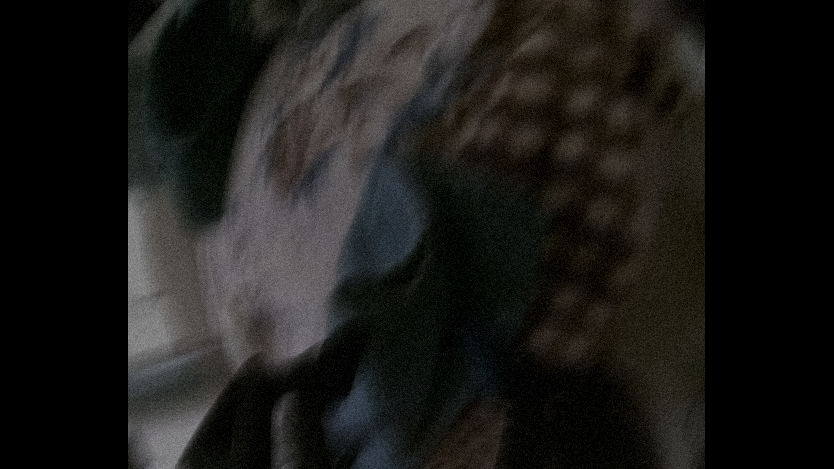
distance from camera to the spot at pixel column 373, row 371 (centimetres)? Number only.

10.5

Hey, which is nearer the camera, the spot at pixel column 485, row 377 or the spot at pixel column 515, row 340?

spot at pixel column 485, row 377

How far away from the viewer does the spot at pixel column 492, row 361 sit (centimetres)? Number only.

7.1

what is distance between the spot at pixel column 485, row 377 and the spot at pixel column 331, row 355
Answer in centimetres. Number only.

5.8

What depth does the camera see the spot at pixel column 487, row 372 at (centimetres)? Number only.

7.1

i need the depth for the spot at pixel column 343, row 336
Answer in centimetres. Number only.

8.7

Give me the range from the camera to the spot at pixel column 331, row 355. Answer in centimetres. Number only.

7.4

